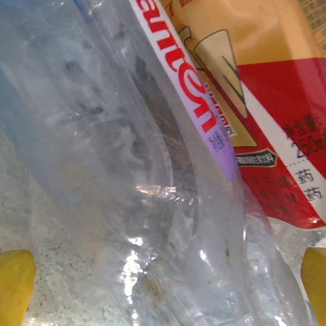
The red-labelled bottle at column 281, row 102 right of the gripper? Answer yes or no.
Yes
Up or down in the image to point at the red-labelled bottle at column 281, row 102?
up
